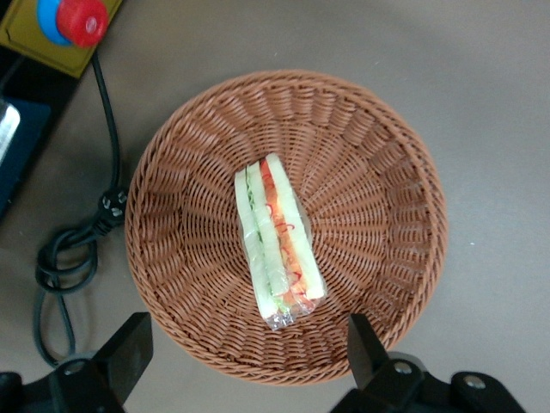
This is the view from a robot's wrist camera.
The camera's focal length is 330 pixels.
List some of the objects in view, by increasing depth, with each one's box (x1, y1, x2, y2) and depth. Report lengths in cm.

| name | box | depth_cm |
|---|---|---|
| wrapped sandwich | [235, 154, 327, 330] | 23.6 |
| brown wicker basket | [125, 71, 447, 385] | 33.2 |

